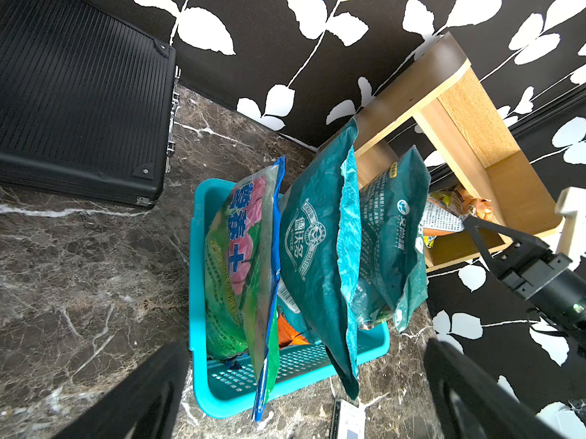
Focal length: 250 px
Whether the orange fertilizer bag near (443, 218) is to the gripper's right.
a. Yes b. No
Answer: a
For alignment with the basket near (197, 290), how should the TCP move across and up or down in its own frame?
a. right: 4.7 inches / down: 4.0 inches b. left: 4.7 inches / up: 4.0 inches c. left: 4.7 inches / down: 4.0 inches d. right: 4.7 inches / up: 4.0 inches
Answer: c
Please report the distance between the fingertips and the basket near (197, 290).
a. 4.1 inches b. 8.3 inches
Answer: b
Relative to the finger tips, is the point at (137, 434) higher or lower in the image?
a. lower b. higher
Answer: a
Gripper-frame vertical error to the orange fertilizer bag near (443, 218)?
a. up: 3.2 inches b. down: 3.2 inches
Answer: b
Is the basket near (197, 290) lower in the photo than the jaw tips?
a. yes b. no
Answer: b
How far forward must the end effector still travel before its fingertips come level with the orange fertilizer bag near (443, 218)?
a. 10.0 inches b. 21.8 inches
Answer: a
